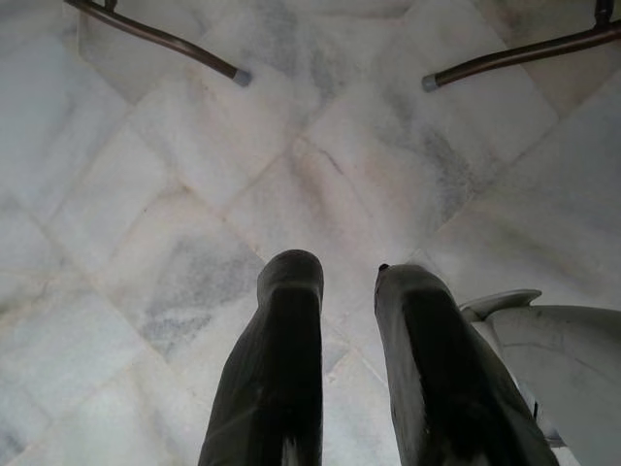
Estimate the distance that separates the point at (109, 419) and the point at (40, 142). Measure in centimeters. I'd say 53.8 centimeters.
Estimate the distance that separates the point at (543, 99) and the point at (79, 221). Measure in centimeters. I'd say 82.7 centimeters.
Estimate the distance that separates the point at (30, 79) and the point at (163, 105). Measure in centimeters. I'd say 31.7 centimeters.
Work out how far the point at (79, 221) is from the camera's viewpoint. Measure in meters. Looks like 0.725 meters.
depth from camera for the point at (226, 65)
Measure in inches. Depth: 25.8 inches.
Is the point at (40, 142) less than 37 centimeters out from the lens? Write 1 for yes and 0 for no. 0
